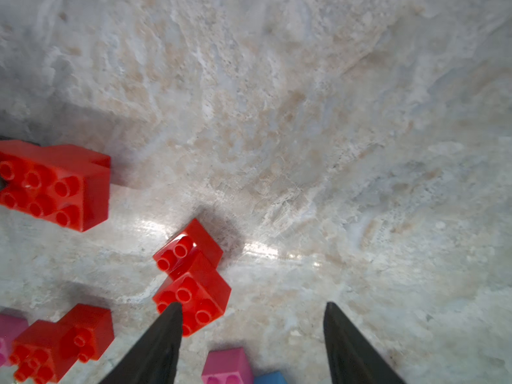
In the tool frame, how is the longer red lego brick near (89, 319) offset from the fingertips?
13.6 cm to the left; 7.9 cm down; 5.1 cm forward
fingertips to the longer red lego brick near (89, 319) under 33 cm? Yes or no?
yes
